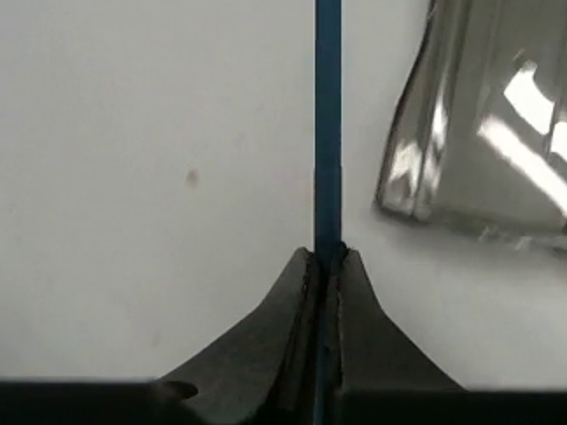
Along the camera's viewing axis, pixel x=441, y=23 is twenty-nine centimetres out.
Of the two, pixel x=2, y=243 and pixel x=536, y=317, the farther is pixel x=2, y=243.
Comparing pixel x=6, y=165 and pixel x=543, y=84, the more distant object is pixel x=6, y=165.
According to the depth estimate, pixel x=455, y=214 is twenty-nine centimetres from the camera.
